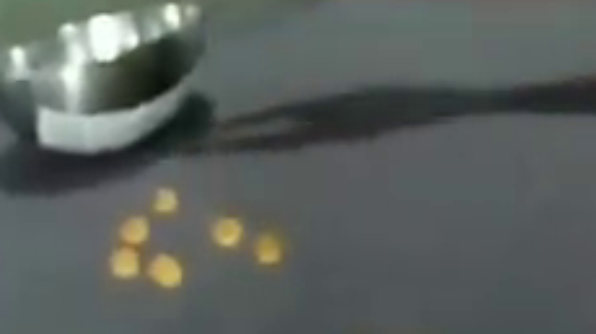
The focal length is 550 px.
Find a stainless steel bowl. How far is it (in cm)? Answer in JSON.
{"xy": [99, 76], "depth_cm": 37.2}
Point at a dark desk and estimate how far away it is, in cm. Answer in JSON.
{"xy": [431, 211], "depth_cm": 26.9}
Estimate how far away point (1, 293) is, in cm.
27.3
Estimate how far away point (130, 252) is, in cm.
29.3
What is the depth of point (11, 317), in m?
0.25
